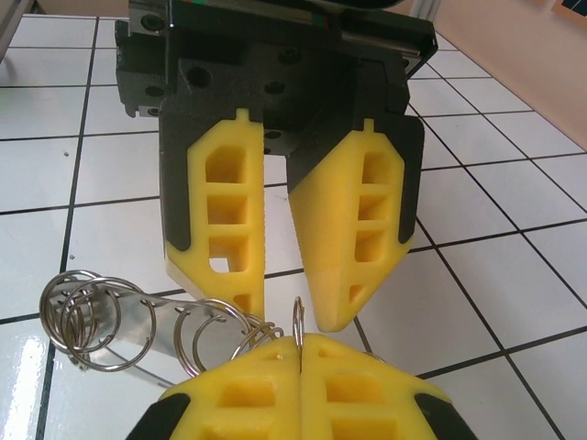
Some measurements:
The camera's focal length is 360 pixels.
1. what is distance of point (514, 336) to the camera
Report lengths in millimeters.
274mm
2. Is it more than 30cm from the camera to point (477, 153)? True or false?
true
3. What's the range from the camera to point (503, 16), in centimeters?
60.2cm
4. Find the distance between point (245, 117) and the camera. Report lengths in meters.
0.099m
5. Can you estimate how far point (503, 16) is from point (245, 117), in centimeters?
70.1cm
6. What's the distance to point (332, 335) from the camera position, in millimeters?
256mm
